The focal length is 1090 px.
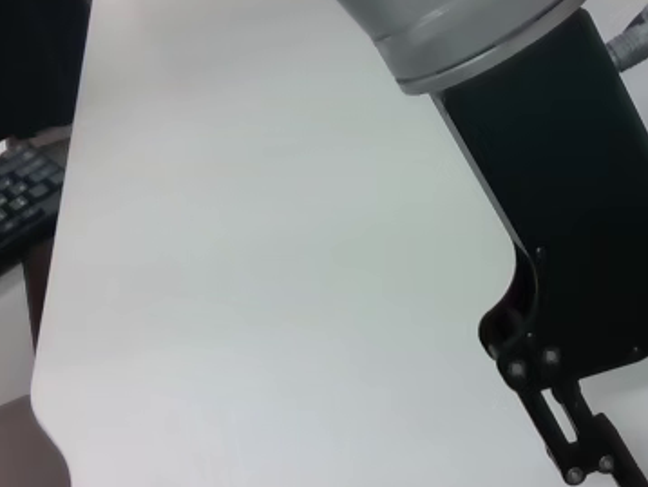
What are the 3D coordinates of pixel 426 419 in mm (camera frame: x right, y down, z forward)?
(36, 63, 388)

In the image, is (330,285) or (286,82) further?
(286,82)

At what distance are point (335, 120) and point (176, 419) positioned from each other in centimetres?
18.0

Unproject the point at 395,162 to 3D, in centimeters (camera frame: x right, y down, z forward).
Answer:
(3.3, -3.7, 49.9)

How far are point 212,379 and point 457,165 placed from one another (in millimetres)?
143

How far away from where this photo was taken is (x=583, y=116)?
253mm

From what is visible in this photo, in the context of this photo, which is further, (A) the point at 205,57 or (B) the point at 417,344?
(A) the point at 205,57

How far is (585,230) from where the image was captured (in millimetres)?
264

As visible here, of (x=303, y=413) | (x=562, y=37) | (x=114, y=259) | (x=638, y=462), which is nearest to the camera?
(x=562, y=37)

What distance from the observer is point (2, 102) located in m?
0.82

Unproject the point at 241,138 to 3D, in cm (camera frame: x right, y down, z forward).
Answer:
(-4.1, -5.2, 54.9)

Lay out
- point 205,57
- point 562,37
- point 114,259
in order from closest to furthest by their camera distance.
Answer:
point 562,37
point 114,259
point 205,57

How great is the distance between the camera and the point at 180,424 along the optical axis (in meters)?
0.42

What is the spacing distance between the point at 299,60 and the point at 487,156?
1.117 feet

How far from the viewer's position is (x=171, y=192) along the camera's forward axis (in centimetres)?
53.4

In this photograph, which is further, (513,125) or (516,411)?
(516,411)

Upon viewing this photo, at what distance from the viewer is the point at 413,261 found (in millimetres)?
448

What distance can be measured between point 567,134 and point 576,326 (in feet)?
0.17

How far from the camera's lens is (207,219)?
1.675 ft

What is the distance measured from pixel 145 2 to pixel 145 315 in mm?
275

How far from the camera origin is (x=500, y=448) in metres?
0.37

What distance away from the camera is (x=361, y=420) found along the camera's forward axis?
397 millimetres

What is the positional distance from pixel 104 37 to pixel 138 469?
33.2cm
